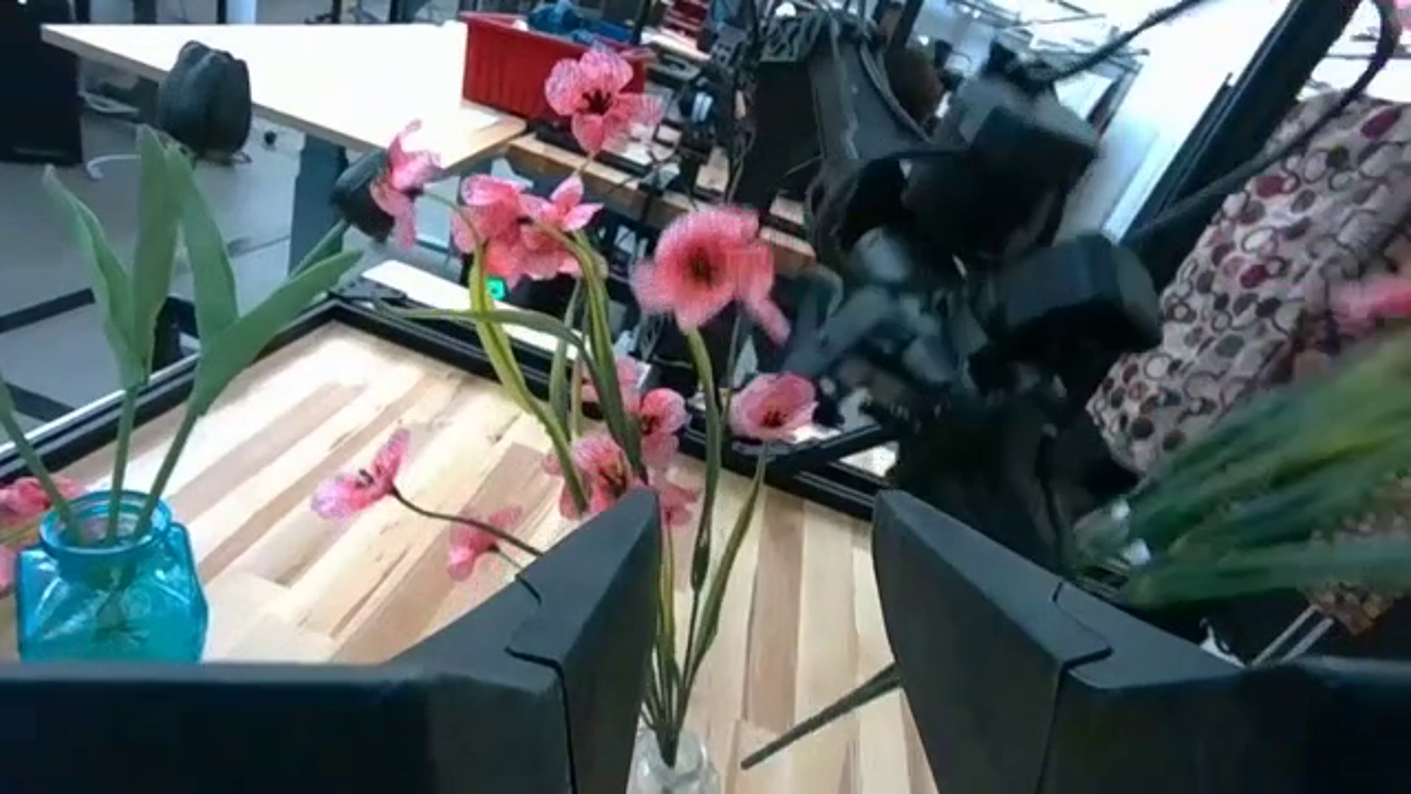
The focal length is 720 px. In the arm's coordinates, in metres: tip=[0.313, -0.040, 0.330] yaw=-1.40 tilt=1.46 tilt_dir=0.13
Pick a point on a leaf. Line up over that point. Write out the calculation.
Leaf: at (104, 267)
Spot straight below the gripper: below the image
Error right in the image ≈ -0.264 m
Error up in the image ≈ 0.226 m
Image right, in the arm's axes = (cos(yaw), sin(yaw)) = (cos(-1.40), sin(-1.40)) = (0.170, -0.985)
Image up, in the arm's axes = (-sin(yaw), cos(yaw)) = (0.985, 0.170)
Move = error right × image right + error up × image up = -0.264 × (0.170, -0.985) + 0.226 × (0.985, 0.170) = (0.178, 0.298) m
Target = tip + move = (0.313, -0.040) + (0.178, 0.298) = (0.491, 0.258) m
Distance to move = √(0.178² + 0.298²) = 0.347 m
Lined up already (within 0.02 m)? 0.347 ≥ 0.02, so no
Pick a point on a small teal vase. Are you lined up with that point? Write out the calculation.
Small teal vase: at (111, 603)
Spot straight below the gripper: below the image
Error right in the image ≈ -0.218 m
Error up in the image ≈ 0.157 m
Image right, in the arm's axes = (cos(yaw), sin(yaw)) = (cos(-1.40), sin(-1.40)) = (0.170, -0.985)
Image up, in the arm's axes = (-sin(yaw), cos(yaw)) = (0.985, 0.170)
Move = error right × image right + error up × image up = -0.218 × (0.170, -0.985) + 0.157 × (0.985, 0.170) = (0.118, 0.241) m
Target = tip + move = (0.313, -0.040) + (0.118, 0.241) = (0.431, 0.201) m
Distance to move = √(0.118² + 0.241²) = 0.268 m
Lined up (within 0.02 m)? 0.268 ≥ 0.02, so no
